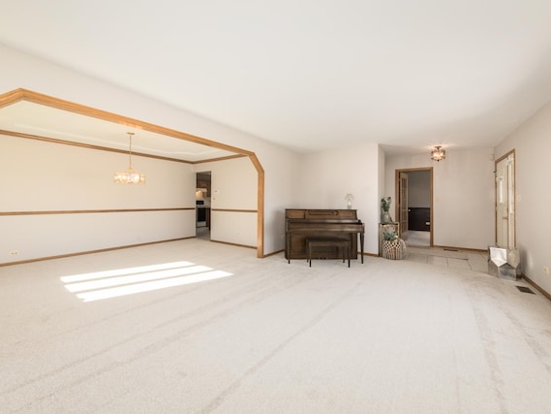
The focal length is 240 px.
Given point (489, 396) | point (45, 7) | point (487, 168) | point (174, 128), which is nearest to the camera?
point (489, 396)

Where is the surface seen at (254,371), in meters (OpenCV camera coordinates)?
(-0.15, 1.14, 1.66)

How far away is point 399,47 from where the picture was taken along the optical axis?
6.51ft

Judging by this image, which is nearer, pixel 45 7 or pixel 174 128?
pixel 45 7

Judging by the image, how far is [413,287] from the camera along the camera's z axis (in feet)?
10.9

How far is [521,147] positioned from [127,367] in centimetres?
585

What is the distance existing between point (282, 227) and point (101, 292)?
146 inches

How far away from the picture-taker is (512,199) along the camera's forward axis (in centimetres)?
415

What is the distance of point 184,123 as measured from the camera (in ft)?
11.5

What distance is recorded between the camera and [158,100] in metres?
3.13

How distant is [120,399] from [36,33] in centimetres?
276

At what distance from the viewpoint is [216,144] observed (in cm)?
411

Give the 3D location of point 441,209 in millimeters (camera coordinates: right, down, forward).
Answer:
(4307, 74, 6105)

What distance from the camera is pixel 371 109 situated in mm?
3304

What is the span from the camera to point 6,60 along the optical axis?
2.11 meters

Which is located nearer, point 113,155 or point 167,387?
point 167,387

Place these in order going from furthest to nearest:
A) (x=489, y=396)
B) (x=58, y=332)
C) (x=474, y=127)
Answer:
(x=474, y=127) > (x=58, y=332) > (x=489, y=396)

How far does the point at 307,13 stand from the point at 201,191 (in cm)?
862

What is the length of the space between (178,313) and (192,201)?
5807 mm

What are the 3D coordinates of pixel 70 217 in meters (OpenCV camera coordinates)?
(-4.51, 0.23, 5.33)

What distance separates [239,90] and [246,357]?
272cm

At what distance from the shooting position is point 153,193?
6909 millimetres

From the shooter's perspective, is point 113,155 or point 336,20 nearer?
point 336,20
